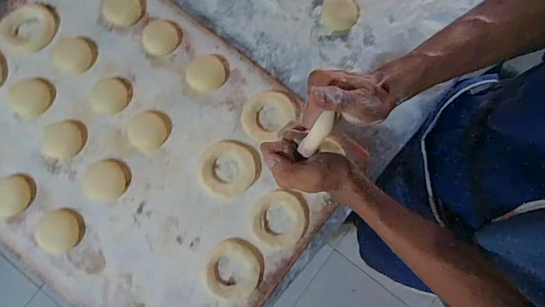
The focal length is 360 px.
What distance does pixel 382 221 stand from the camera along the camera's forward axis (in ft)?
1.296

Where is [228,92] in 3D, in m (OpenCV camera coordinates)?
(-0.064, -0.089, 0.520)

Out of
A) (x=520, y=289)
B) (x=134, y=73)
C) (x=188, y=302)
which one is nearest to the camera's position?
(x=520, y=289)

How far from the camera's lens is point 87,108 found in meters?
0.516

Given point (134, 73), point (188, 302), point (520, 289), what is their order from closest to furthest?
point (520, 289), point (188, 302), point (134, 73)

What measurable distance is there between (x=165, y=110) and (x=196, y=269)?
0.226m

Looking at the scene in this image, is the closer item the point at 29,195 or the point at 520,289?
the point at 520,289

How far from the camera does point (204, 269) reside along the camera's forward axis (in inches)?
18.76

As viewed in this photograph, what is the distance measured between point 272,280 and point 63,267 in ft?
0.912

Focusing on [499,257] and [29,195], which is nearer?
[499,257]

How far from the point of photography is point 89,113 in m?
0.514

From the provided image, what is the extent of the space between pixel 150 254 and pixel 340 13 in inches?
17.46

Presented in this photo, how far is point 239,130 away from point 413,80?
0.242 metres

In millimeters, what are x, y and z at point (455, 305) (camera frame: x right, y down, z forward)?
(191, 159, 381)

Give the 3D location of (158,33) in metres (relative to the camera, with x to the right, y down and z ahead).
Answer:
(-0.172, -0.181, 0.533)

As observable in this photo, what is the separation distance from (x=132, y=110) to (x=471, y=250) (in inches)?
18.00

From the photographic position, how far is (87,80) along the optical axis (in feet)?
1.700

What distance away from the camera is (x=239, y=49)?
0.537 meters

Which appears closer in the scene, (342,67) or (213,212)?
(213,212)

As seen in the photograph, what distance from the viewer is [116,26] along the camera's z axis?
53.0 centimetres

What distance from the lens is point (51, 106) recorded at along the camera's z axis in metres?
0.510

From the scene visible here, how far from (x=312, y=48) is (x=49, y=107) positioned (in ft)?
1.301

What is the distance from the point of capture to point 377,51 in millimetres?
541
